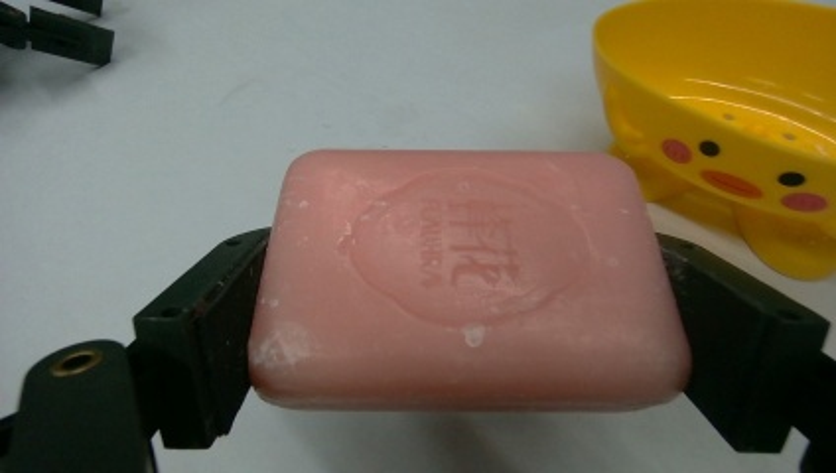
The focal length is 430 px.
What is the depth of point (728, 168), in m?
0.124
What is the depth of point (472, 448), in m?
0.131
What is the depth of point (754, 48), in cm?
15.6
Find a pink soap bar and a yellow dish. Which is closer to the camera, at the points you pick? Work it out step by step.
Pink soap bar: pixel (466, 290), depth ≈ 7.4 cm
Yellow dish: pixel (714, 69), depth ≈ 16.5 cm
Comparison: 7.4 < 16.5
Answer: pink soap bar
